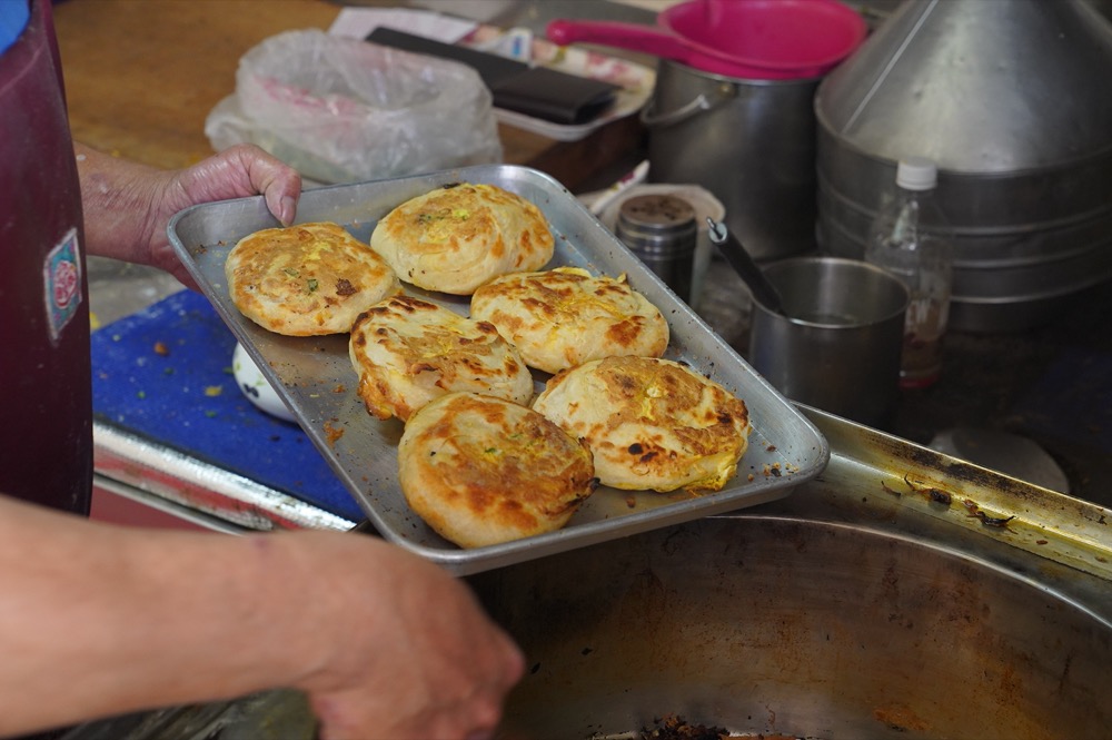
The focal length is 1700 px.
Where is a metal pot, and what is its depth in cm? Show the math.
Position in the image: (740, 150)
Edge pixels: (659, 63), (813, 248)
Apparent size = √((813 - 659)² + (248 - 63)²) = 241 px
Physical size ≈ 18.1 cm
Depth = focal length × physical size / apparent size = 1700 × 18.1 / 241 = 127.7 cm
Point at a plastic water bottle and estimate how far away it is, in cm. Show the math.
Position in the image: (916, 266)
Edge pixels: (910, 157), (925, 386)
Apparent size = √((925 - 910)² + (386 - 157)²) = 229 px
Physical size ≈ 15.3 cm
Depth = focal length × physical size / apparent size = 1700 × 15.3 / 229 = 113.6 cm
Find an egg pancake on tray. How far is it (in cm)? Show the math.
Position in the image: (651, 422)
Edge pixels: (544, 391), (744, 451)
Apparent size = √((744 - 544)² + (451 - 391)²) = 209 px
Physical size ≈ 10.9 cm
Depth = focal length × physical size / apparent size = 1700 × 10.9 / 209 = 88.7 cm
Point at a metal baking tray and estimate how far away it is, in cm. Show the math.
Position in the image: (378, 441)
Edge pixels: (178, 254), (818, 472)
Apparent size = √((818 - 178)² + (472 - 254)²) = 676 px
Physical size ≈ 36.3 cm
Depth = focal length × physical size / apparent size = 1700 × 36.3 / 676 = 91.3 cm
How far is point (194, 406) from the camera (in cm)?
112.3
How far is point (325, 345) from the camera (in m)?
0.96
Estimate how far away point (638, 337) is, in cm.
93.8
